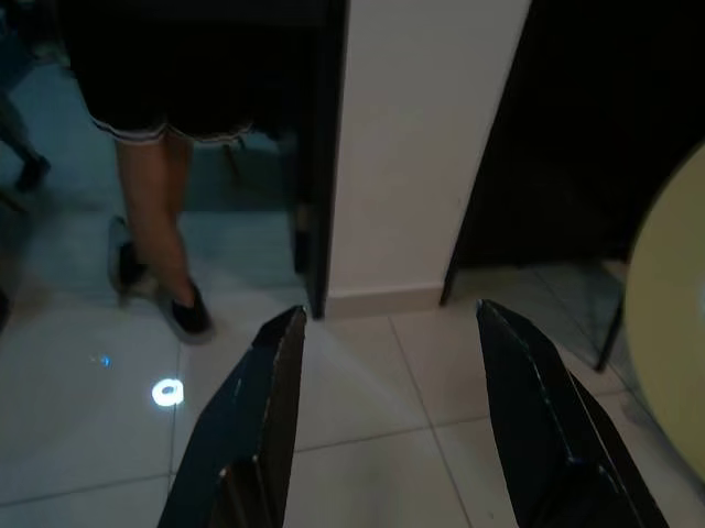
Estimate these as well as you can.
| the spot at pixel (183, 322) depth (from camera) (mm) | 1021 |
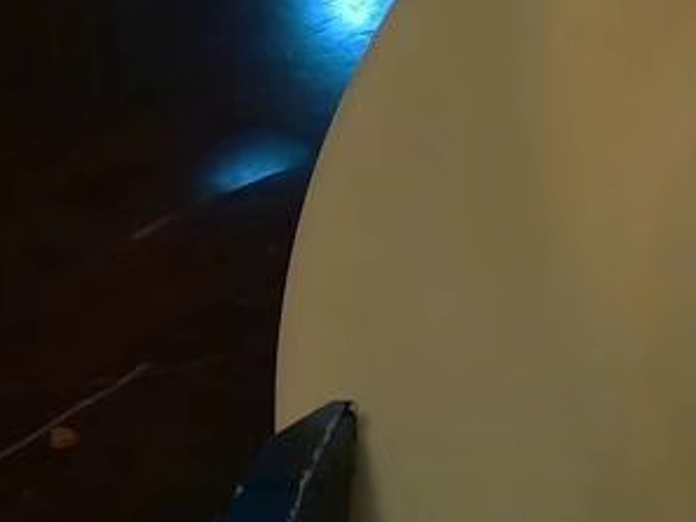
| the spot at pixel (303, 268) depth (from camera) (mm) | 111 |
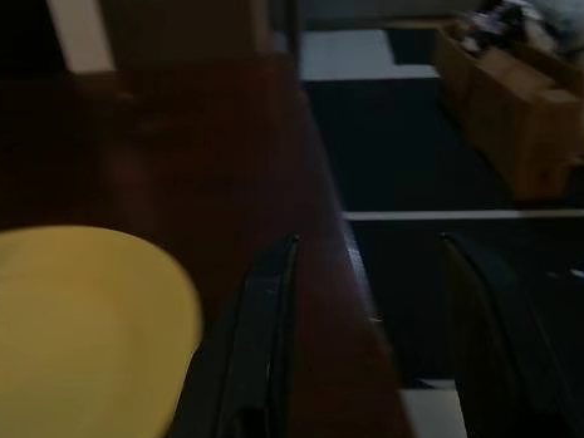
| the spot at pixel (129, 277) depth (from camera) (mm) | 251 |
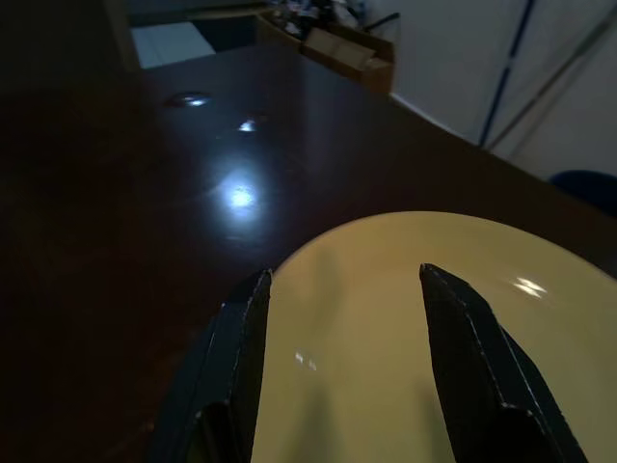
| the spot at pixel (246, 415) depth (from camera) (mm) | 76 |
